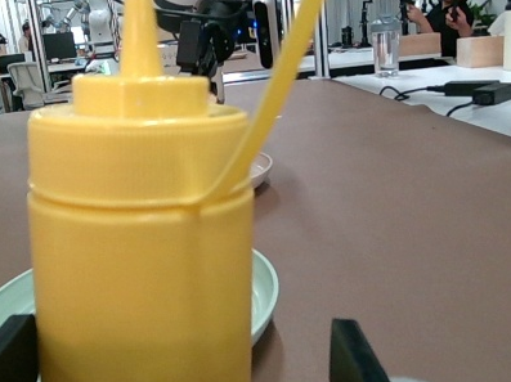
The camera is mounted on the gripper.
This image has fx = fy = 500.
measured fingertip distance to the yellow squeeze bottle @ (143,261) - 56 mm
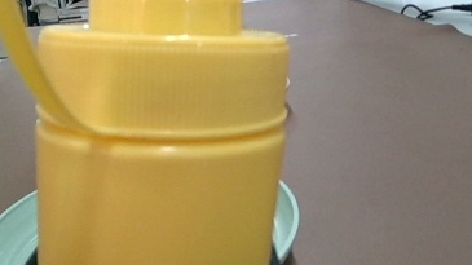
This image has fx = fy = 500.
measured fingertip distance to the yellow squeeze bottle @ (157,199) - 83 mm
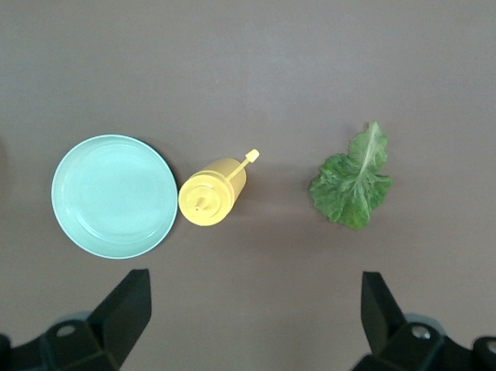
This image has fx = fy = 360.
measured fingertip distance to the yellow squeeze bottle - 255 mm
